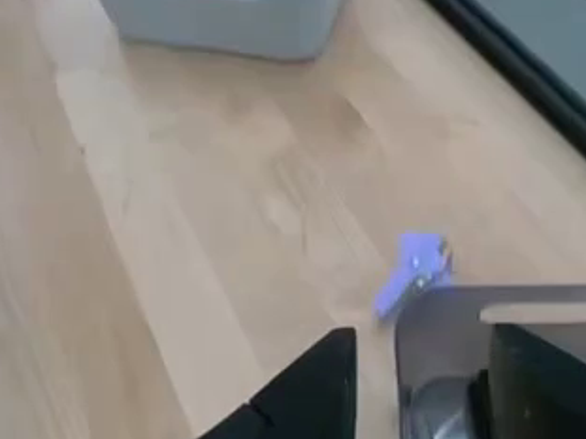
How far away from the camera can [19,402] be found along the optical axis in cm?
34.4

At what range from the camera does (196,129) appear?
45.4 cm

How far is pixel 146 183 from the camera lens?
42.8 centimetres

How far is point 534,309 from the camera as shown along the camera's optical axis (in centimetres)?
26.6

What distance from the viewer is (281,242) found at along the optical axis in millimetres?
386

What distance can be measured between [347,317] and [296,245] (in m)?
0.060

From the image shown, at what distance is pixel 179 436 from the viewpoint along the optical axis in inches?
12.65

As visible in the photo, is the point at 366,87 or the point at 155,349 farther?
the point at 366,87

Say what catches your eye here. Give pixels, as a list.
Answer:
- grey bin (564, 334)

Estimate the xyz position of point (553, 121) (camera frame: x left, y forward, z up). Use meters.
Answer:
(-0.183, 0.414, 0.069)

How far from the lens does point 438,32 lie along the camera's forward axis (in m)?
0.489

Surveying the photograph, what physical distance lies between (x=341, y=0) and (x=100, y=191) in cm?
25.1

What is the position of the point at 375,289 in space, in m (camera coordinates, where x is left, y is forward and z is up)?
(-0.050, 0.358, -0.041)

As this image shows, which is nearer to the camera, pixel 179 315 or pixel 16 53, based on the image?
pixel 179 315

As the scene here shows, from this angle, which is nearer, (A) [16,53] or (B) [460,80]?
(B) [460,80]

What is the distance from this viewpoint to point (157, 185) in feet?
1.397

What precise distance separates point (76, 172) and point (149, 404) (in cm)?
18.4

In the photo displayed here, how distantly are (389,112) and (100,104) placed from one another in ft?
0.710
